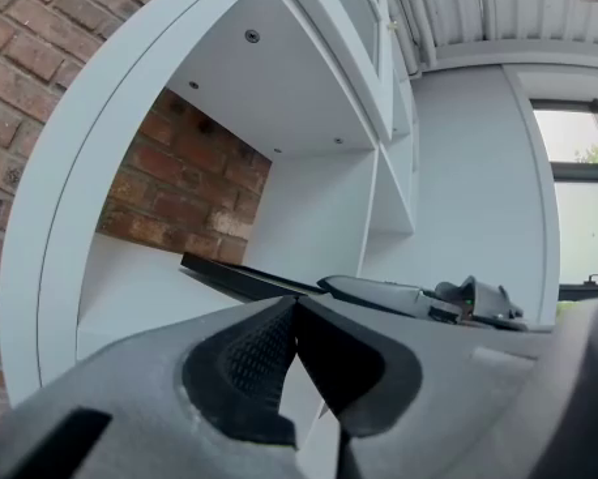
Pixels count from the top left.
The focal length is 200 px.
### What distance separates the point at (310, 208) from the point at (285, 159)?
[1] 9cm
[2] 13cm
2

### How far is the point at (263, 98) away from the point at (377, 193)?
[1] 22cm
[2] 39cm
2

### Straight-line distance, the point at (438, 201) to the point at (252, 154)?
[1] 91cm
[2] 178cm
1

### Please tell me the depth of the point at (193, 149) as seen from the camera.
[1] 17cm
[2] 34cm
2

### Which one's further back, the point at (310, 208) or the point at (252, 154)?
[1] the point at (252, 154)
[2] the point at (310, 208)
1

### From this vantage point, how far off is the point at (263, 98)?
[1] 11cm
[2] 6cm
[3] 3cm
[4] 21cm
4

